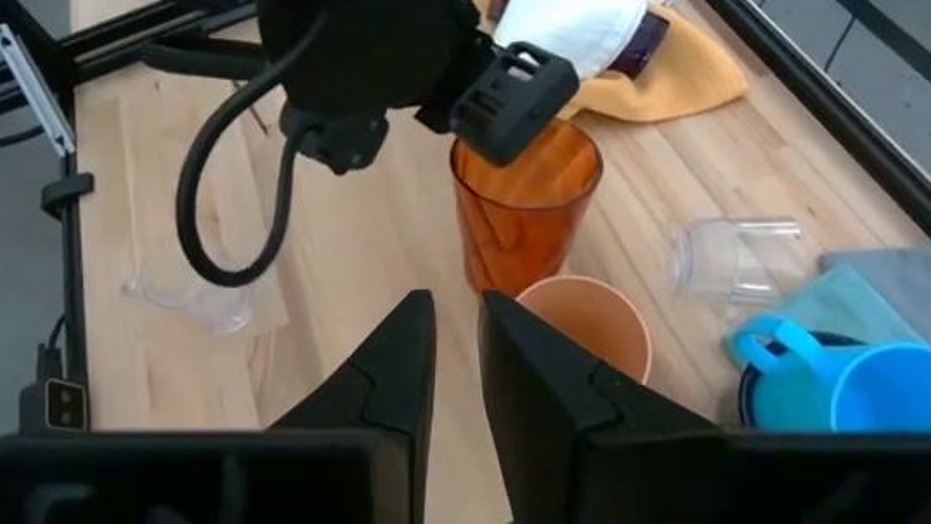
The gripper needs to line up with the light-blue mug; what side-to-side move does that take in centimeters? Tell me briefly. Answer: 26.0cm right or so.
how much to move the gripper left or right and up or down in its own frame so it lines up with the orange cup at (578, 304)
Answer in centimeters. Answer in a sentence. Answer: Go 8.7cm right and 10.8cm down.
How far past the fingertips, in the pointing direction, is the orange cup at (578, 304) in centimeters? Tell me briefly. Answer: Estimated 19.3cm.
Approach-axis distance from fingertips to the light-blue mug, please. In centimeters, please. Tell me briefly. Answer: 16.7cm from the fingertips.
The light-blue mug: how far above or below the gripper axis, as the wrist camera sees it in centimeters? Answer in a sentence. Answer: That's 14.6cm down, gripper frame.
